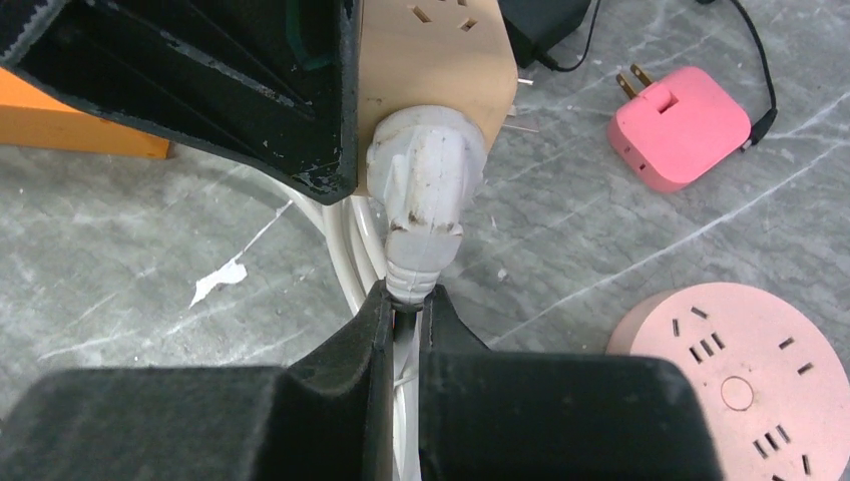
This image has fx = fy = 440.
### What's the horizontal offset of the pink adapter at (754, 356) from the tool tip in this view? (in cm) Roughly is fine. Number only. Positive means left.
-15

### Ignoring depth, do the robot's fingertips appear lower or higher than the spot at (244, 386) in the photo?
higher

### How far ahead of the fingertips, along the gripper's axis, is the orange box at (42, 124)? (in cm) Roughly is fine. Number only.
11

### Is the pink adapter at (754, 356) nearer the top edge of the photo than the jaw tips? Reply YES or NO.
NO

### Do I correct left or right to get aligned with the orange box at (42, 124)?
left

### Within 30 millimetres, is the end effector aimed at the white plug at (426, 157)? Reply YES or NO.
NO

